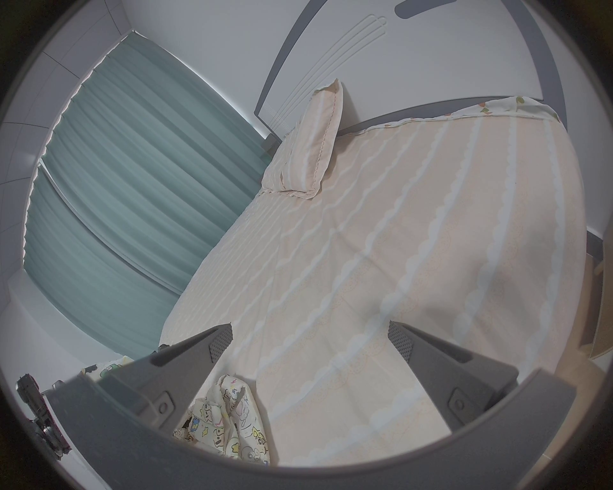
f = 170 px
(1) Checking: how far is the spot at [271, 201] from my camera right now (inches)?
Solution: 29.0
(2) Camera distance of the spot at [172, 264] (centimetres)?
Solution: 134.8
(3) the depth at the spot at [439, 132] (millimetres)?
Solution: 250
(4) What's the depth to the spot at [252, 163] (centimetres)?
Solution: 142.1
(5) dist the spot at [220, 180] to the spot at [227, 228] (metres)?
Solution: 0.455
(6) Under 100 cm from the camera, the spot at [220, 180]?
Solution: no
